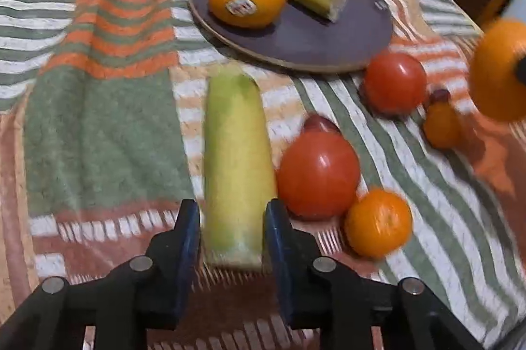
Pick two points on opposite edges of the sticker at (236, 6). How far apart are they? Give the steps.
True size ≈ 2.3 cm
Edge pixels: (225, 6), (256, 6)
Size in the image = 256 - 225 = 31 px
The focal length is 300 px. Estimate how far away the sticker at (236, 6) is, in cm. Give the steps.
Depth = focal length × true size / size in the image = 300 × 2.3 / 31 = 22.3 cm
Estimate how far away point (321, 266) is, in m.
0.075
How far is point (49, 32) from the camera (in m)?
0.227
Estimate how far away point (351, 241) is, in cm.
13.7
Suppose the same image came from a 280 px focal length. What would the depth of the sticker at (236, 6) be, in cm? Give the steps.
Depth = focal length × true size / size in the image = 280 × 2.3 / 31 = 20.8 cm
